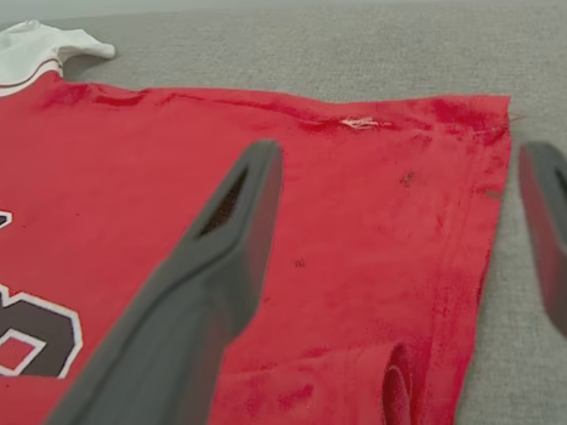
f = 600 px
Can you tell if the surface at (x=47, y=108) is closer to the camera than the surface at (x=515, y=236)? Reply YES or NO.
NO.
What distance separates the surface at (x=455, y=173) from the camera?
Approximately 258 mm.
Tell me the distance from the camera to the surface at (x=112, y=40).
Approximately 455 mm.
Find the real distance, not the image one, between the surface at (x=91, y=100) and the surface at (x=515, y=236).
Approximately 261 mm.
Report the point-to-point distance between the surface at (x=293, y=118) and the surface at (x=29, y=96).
Approximately 173 mm.
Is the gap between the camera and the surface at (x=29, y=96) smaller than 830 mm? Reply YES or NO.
YES.
